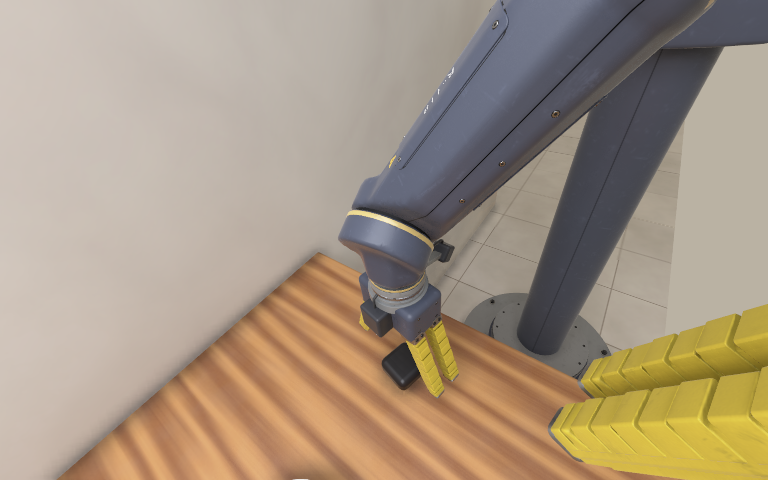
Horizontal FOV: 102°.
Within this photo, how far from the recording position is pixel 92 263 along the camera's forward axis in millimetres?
378

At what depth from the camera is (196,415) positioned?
0.469 m

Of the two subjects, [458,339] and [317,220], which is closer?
[458,339]

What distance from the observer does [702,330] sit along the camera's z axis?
0.109 metres

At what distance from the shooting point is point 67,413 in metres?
0.409

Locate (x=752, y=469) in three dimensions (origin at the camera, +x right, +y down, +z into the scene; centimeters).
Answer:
(9.2, 5.8, 7.8)

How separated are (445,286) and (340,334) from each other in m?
1.030

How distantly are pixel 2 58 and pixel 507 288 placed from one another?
1548mm

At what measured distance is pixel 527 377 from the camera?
1.508 ft

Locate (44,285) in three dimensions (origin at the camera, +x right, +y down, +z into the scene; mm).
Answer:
(-383, 51, 349)

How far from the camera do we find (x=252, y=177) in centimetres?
51.5

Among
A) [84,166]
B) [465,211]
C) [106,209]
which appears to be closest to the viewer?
[465,211]

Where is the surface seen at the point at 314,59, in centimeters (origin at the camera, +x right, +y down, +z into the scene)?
(-12.0, -31.3, 53.6)

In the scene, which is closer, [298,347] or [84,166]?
[84,166]

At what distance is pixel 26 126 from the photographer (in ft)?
0.984

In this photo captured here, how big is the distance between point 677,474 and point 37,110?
0.518m

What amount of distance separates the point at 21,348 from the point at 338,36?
628mm

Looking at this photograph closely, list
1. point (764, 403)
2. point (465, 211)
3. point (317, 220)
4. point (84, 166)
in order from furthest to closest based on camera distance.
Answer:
point (317, 220) > point (84, 166) > point (465, 211) > point (764, 403)

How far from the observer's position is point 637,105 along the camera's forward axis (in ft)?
1.714

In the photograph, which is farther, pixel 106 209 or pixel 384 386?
pixel 384 386

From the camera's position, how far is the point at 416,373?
45.7 centimetres

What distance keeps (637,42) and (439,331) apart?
313mm

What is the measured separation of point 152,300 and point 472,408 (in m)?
0.485
